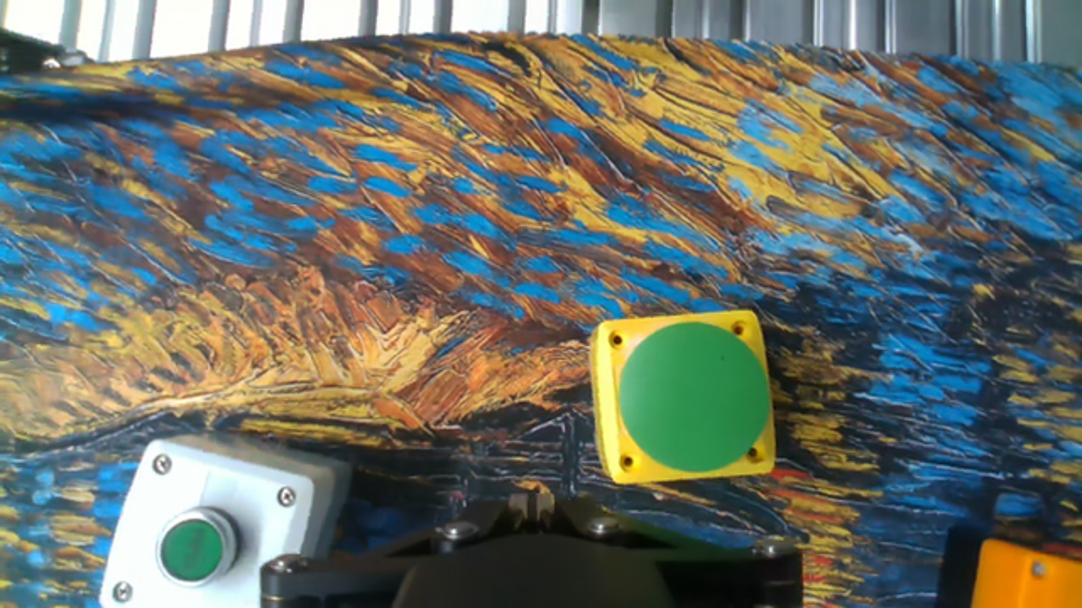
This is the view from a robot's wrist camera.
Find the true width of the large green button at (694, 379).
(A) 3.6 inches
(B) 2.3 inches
B

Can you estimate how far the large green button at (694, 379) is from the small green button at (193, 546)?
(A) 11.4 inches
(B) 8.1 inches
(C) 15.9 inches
B

